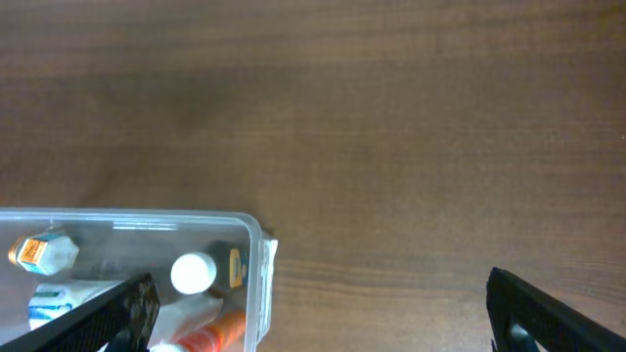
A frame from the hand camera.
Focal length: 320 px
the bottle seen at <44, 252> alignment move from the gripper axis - left: 29 centimetres and down: 15 centimetres
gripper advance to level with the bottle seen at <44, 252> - 20 centimetres
